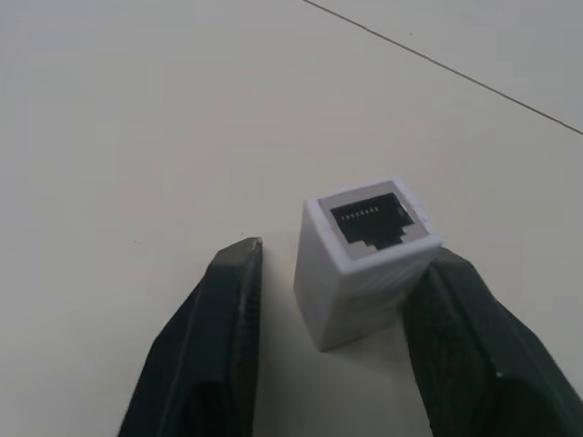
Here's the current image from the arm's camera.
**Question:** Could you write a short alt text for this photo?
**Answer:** A small white block with a network-style socket sits on a pale surface between two dark gripper fingers.

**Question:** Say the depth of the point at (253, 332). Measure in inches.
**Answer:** 3.3 inches

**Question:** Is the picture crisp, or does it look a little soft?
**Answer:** It looks a little soft, without much fine detail.

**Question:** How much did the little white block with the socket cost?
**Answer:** The photo doesn't show a price, so I can't tell what it cost.

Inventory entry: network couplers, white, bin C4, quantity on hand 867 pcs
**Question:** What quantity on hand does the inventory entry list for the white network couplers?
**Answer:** 867 pcs

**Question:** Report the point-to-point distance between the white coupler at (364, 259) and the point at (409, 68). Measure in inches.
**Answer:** 4.3 inches

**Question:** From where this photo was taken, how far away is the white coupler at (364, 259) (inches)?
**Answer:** 2.8 inches

